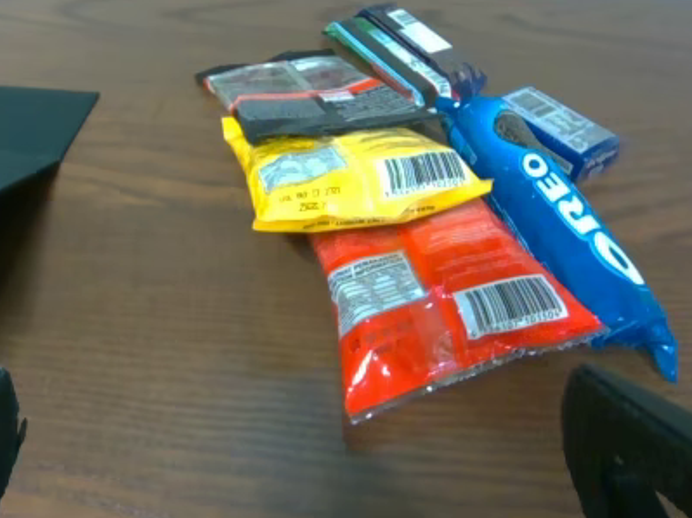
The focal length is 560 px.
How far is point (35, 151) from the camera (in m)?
0.360
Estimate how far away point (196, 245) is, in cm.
30.7
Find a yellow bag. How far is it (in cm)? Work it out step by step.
Pixel: (365, 179)
Edges: (247, 174), (487, 189)
Size in the image = sqrt((487 - 247)^2 + (189 - 174)^2) = 240 px
Real size: about 11.9 cm
Distance = focal length * real size / size in the image = 560 * 11.9 / 240 = 27.8 cm
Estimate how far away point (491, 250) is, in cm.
24.3
